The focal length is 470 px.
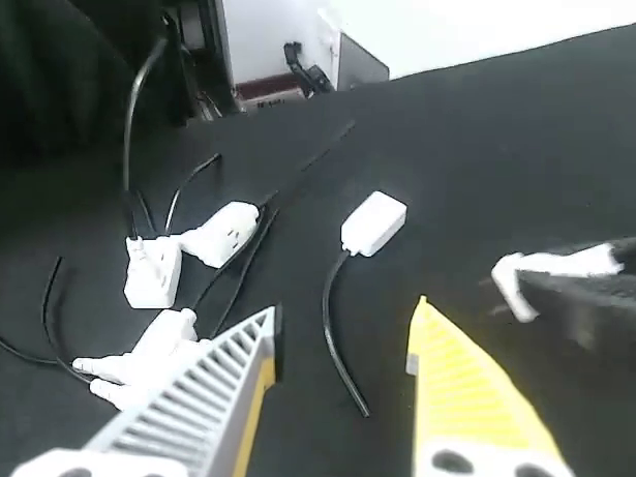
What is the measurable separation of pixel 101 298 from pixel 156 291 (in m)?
0.04

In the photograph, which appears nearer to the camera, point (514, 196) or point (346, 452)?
point (346, 452)

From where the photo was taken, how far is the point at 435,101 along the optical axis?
43.7 cm

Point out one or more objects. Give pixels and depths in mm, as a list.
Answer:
- bigger white block (147, 358): 255 mm
- loose white plug (372, 220): 329 mm

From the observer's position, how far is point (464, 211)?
1.161 feet

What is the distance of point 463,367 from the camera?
0.10 metres

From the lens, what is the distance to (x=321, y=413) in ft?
0.85

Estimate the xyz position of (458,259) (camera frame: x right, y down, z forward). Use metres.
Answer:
(0.096, 0.014, 0.327)

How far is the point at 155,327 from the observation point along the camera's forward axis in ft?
0.87

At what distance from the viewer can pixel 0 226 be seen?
1.123ft

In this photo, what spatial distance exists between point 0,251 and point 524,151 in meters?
0.41

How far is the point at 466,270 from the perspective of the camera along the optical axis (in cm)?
32.0

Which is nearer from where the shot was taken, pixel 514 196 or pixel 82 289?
pixel 82 289

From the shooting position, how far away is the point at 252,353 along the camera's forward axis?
0.10 m

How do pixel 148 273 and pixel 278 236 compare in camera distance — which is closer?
pixel 148 273

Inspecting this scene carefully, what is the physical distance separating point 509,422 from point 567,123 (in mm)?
402

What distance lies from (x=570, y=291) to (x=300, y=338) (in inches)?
6.64

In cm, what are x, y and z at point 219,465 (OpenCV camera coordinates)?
(-1.6, 3.8, 7.9)
